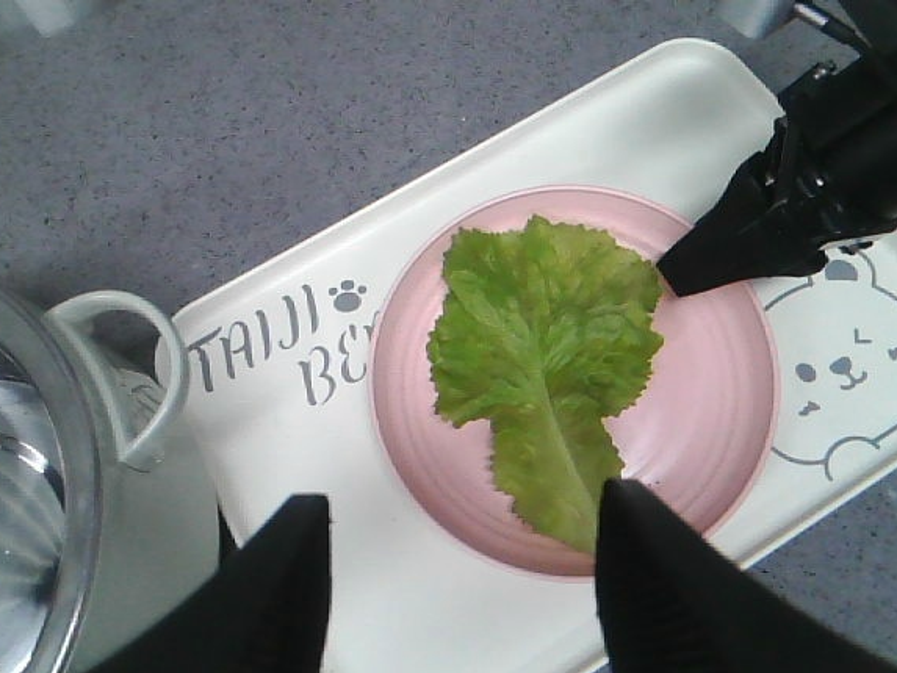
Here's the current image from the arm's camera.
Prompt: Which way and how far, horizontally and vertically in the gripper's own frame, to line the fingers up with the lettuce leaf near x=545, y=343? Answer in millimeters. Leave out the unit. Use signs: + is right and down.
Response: 48, 72

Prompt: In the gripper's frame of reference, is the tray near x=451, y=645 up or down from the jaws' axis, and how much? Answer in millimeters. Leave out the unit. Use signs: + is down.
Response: 191

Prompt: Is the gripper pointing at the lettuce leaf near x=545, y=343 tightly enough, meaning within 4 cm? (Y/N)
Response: N

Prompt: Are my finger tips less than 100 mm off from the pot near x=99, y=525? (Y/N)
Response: N

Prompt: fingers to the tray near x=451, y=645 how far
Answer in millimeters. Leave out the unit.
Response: 263

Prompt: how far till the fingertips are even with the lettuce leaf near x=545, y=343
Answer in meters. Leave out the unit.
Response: 0.26

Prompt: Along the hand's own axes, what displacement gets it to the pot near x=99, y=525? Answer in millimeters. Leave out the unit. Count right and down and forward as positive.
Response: -118, 81, 121

